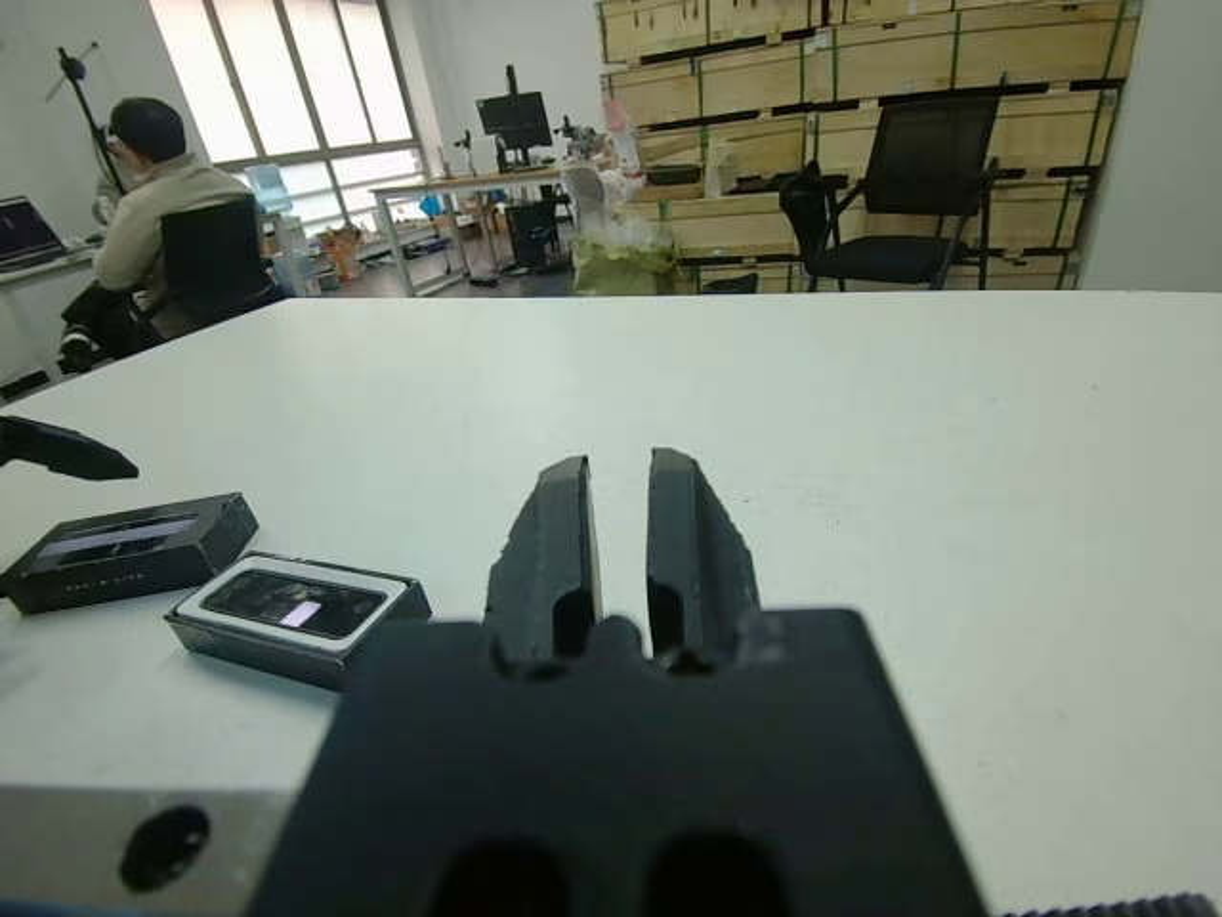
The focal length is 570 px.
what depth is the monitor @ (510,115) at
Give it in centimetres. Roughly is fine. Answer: 355 cm or so.
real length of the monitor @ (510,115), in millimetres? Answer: close to 410 mm
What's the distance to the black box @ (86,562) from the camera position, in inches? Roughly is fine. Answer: Maybe 12 in.
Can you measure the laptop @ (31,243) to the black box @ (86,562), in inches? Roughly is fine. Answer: I get 115 in.
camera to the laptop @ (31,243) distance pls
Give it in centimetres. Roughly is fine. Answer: Depth: 211 cm.
